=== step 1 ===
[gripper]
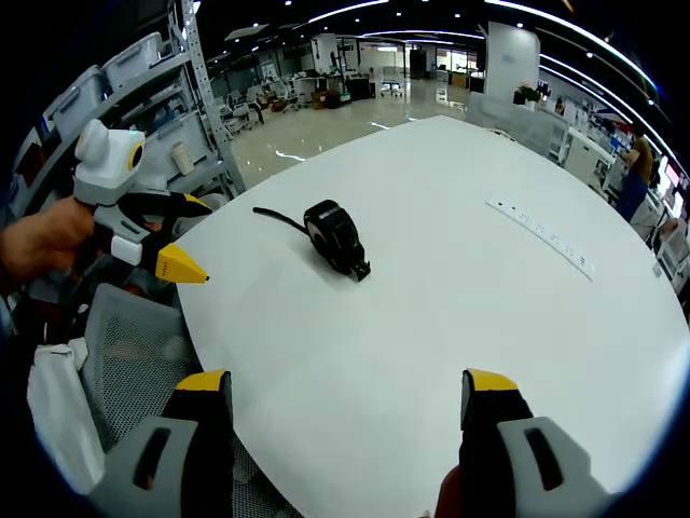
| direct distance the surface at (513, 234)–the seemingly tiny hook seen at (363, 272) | 29 centimeters |
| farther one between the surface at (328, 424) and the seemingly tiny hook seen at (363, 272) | the seemingly tiny hook seen at (363, 272) |
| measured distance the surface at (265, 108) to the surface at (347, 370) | 582 centimeters |
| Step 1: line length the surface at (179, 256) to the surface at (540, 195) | 70 centimeters |
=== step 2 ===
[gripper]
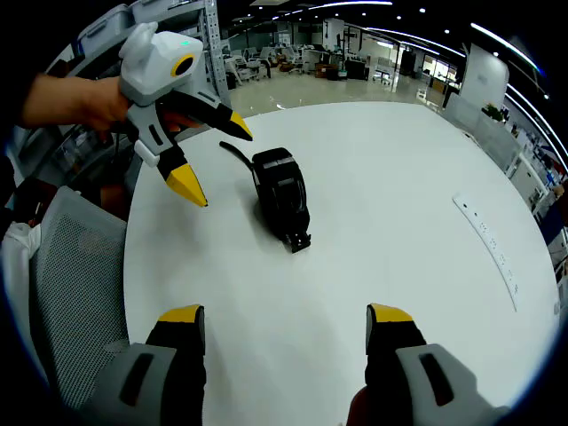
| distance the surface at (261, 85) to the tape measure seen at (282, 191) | 412 centimeters |
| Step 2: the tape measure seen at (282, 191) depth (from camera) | 18 centimeters |
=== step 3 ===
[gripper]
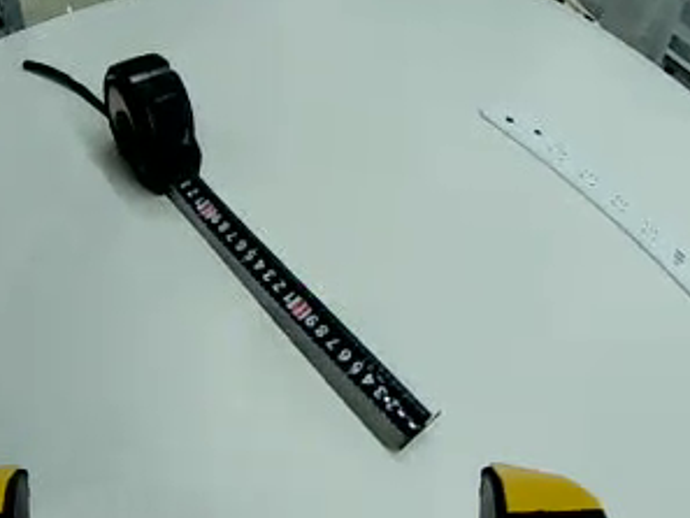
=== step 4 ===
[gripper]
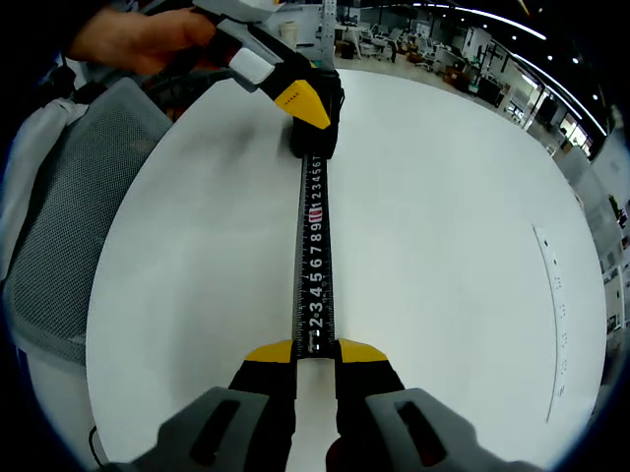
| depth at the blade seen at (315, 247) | 14 centimeters |
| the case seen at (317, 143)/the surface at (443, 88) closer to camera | the case seen at (317, 143) |
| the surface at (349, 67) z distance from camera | 241 centimeters |
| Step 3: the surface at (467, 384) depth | 29 centimeters |
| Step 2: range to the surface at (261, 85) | 318 centimeters |
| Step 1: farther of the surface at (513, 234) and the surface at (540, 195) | the surface at (540, 195) |
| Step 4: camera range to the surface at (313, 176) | 18 centimeters |
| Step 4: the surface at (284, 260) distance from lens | 15 centimeters |
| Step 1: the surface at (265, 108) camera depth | 415 centimeters |
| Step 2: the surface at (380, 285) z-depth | 18 centimeters |
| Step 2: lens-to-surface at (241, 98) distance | 272 centimeters |
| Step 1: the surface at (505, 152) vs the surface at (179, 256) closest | the surface at (179, 256) |
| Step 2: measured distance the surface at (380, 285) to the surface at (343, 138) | 30 centimeters |
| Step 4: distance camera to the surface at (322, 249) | 14 centimeters |
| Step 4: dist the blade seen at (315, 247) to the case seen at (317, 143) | 11 centimeters |
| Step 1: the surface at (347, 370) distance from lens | 24 centimeters |
